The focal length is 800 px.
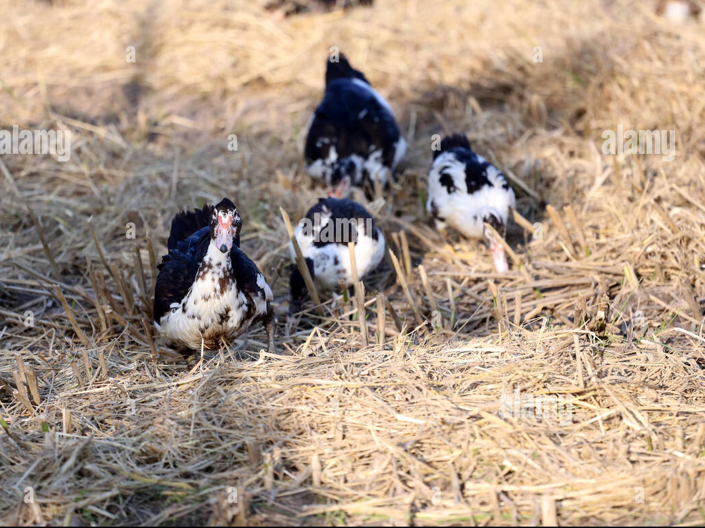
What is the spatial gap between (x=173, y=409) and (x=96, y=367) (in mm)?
659

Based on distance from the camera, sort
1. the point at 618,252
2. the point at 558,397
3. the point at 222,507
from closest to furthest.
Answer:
1. the point at 222,507
2. the point at 558,397
3. the point at 618,252

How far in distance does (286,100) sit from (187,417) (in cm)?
426

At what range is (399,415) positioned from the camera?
3269mm

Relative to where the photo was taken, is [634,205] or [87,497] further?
[634,205]

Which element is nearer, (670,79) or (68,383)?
(68,383)

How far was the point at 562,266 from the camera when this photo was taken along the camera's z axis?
15.7 ft

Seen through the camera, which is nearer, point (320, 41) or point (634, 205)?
point (634, 205)

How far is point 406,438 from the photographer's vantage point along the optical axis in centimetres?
318

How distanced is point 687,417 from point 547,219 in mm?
2379

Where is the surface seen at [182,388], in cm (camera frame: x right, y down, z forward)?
(-78, 57, 362)

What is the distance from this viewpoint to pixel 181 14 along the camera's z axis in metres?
7.76

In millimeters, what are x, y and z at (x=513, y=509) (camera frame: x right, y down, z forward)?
(569, 870, 2833)

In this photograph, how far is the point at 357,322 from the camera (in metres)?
4.31

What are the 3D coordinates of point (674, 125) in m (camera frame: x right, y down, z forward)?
(2.36, -1.02, 5.90)

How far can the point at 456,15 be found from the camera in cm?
775

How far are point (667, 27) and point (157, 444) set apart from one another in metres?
5.47

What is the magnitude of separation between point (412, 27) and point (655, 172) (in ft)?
10.3

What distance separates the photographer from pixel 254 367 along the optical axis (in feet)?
12.1

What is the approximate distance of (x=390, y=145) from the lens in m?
5.92

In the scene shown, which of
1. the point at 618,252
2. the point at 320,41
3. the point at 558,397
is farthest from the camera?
the point at 320,41

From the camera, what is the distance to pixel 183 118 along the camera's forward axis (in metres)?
6.88

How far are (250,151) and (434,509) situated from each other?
409cm
